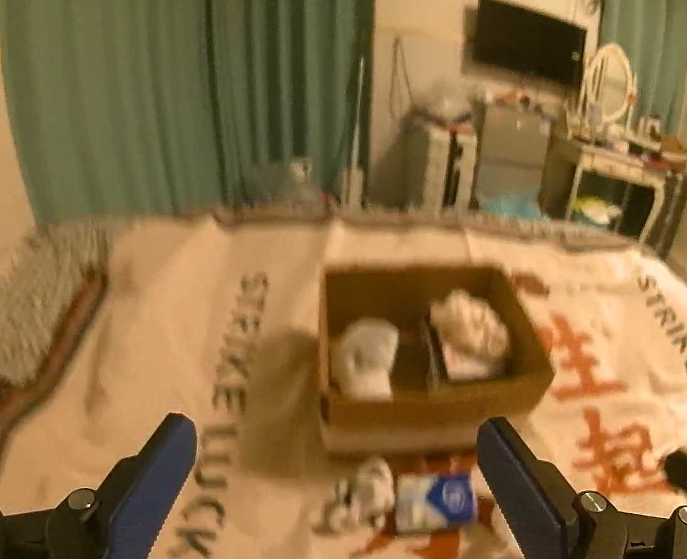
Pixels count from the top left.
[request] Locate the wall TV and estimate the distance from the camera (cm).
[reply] x=531, y=47, 176 cm
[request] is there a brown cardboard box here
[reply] yes
